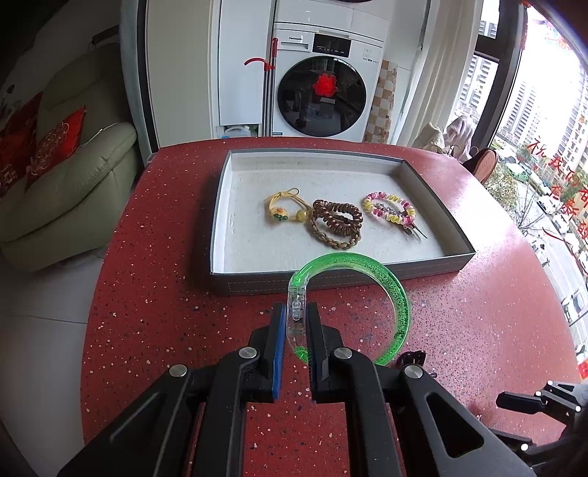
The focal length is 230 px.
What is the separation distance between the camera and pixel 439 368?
0.162 metres

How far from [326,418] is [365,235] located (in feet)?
0.642

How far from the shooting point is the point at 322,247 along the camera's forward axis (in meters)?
0.237

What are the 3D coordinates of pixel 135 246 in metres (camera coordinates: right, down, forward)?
(-0.190, -0.005, 0.219)

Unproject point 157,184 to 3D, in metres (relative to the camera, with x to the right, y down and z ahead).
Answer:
(-0.218, -0.104, 0.295)

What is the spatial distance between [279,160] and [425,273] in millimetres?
251

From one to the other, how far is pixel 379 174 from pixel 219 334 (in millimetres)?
340

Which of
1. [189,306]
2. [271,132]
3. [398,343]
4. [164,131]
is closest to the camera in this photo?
[398,343]

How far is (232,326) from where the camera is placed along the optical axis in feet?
0.584

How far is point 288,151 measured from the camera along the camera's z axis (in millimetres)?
310

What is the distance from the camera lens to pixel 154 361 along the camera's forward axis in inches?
5.79

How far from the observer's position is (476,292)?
8.68 inches

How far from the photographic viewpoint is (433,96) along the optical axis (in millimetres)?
843

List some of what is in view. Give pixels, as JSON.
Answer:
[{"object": "pink-yellow bracelet", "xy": [390, 207]}, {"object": "yellow cord bracelet", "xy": [284, 209]}, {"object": "brown coil tie", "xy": [336, 220]}, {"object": "green glitter bangle", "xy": [397, 293]}]

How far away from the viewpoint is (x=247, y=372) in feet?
0.239

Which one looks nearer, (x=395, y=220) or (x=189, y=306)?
(x=189, y=306)

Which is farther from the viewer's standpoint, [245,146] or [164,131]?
[164,131]

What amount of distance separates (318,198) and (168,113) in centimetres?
85.4
